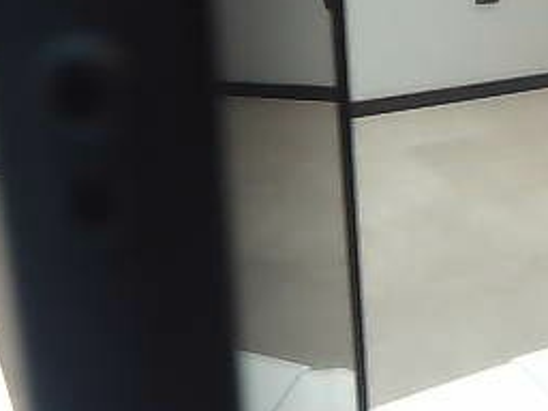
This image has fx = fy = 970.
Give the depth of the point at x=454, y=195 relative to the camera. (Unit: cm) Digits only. 270.2
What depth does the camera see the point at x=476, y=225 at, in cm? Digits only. 255.8
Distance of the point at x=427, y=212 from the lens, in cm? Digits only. 260.9
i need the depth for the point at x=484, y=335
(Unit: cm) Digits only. 213.9
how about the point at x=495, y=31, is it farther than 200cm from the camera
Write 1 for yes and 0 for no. 1
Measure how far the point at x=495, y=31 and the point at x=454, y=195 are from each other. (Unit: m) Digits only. 0.857
